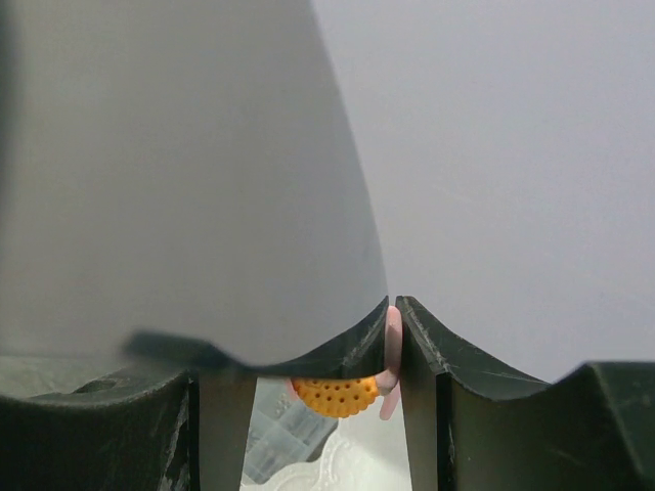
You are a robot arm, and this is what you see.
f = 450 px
- When you look at this picture and think about how far things are from the camera, which would you say is nearer, pixel <569, 317> or pixel <417, 264>?
- I'd say pixel <569, 317>.
- Am I right that pixel <469, 79> is closer to the camera than pixel <419, 185>, or not?
- Yep.
- Pixel <166, 440> and pixel <479, 311>: which of them is farther from the lens?
- Pixel <479, 311>, by depth.
- What's the depth to pixel <538, 325>? No need to be exact.
- Approximately 0.41 meters.
- I need the actual distance from pixel <166, 440> to pixel <417, 264>, not the on-screen one. No need to be exact.
- Straight line: 0.44 meters.
- How far do you reckon pixel <419, 185> is from pixel <479, 311>? No need to be exact.
- 0.14 meters
- From pixel <569, 317>, how far is pixel <538, 325>? No need to be exact.
- Around 0.03 meters.
